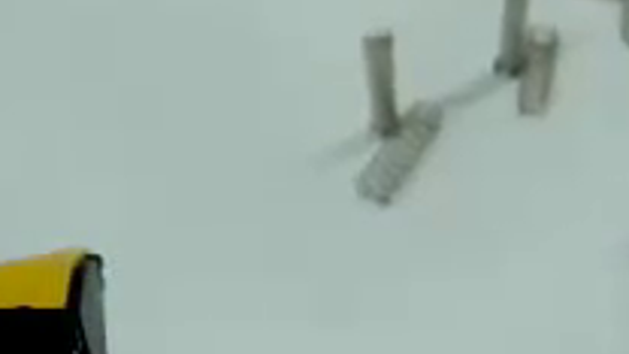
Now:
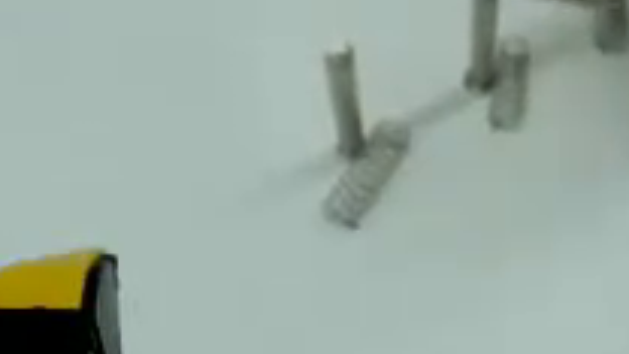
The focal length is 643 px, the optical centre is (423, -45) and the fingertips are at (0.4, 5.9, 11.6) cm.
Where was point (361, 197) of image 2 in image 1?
[394, 174]
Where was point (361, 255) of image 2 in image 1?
[391, 235]
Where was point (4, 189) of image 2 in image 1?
[34, 166]
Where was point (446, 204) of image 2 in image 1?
[475, 187]
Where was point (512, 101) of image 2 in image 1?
[540, 87]
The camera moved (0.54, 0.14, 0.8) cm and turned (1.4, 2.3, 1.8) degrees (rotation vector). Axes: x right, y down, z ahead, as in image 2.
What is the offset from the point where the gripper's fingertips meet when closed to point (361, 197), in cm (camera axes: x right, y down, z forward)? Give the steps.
Same point in image 1: (394, 174)
Lens distortion: too large to triangulate
Depth by eye ≈ 25.1 cm
Right of the camera ≈ -2.6 cm
Down from the camera ≈ 10.0 cm
From the fingertips = (right, down, depth) - fingertips = (-2.6, 10.0, 25.1) - (0.4, 5.9, 11.6) = (-3.0, 4.1, 13.5) cm
Is that point where the fingertips would close? no
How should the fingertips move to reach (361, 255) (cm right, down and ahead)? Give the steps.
Same point in image 1: (391, 235)
Lens distortion: too large to triangulate
Depth by eye ≈ 23.0 cm
Right of the camera ≈ -2.4 cm
Down from the camera ≈ 11.7 cm
From the fingertips = (right, down, depth) - fingertips = (-2.4, 11.7, 23.0) - (0.4, 5.9, 11.6) = (-2.8, 5.8, 11.4) cm
Is that point where the fingertips would close? no
